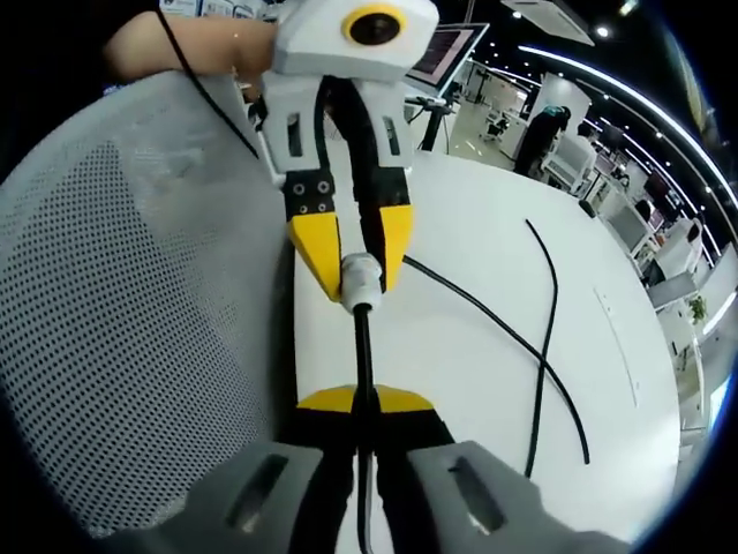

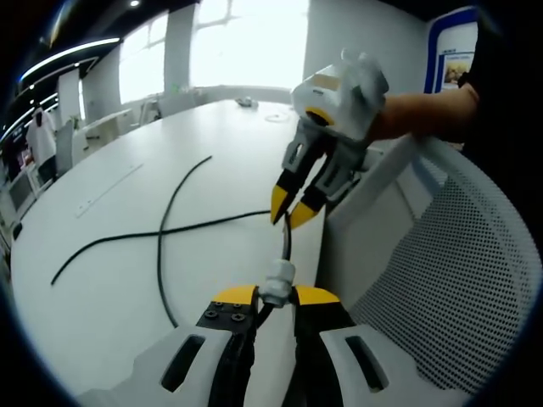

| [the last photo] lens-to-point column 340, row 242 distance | 28.0 cm |
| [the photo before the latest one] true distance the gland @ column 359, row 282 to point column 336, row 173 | 34.5 cm |
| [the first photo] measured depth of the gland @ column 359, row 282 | 11.5 cm |
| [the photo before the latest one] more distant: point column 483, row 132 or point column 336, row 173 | Point column 483, row 132 |
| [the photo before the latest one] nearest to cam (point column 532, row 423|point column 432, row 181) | Point column 532, row 423 |
